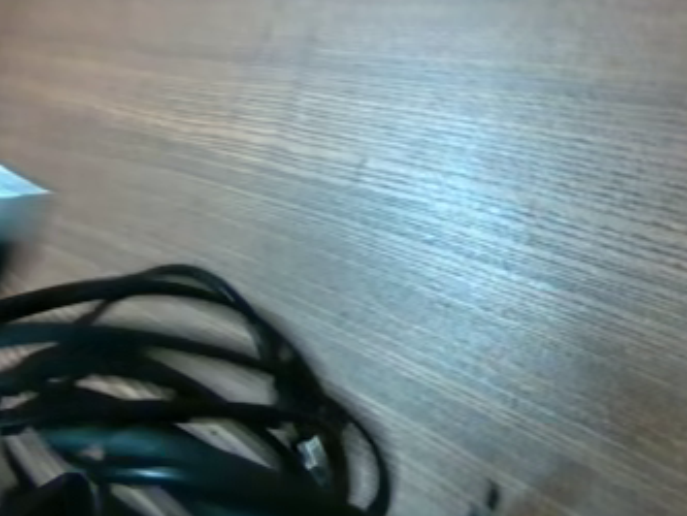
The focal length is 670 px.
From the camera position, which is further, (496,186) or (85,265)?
(85,265)

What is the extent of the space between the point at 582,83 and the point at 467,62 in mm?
54

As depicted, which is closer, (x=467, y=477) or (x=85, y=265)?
(x=467, y=477)

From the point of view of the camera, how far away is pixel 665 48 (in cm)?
21.7

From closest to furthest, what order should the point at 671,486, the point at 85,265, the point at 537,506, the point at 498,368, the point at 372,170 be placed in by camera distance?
1. the point at 671,486
2. the point at 537,506
3. the point at 498,368
4. the point at 372,170
5. the point at 85,265

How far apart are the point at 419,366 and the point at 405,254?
46 mm

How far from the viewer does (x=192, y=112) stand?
39.2 centimetres

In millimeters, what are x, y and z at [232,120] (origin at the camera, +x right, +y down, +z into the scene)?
(-58, -73, 366)

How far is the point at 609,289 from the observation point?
8.27 inches

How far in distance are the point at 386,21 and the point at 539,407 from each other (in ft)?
0.618

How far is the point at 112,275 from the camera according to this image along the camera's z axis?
15.98 inches

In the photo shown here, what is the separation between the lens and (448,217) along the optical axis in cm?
25.9

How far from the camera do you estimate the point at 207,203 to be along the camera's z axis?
36.3 cm

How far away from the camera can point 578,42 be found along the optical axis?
0.239 meters

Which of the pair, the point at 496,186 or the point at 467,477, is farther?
the point at 496,186

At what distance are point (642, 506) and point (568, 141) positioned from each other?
0.407ft

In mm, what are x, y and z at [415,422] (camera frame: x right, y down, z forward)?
(27, 61, 247)

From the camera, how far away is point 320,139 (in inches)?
12.49

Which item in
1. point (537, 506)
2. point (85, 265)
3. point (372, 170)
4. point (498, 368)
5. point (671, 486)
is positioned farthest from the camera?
point (85, 265)

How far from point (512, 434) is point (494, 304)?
0.046m

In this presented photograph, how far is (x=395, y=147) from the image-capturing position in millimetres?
286

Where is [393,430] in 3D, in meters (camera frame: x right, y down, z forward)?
(0.019, 0.065, 0.252)

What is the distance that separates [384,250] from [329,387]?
0.199 feet
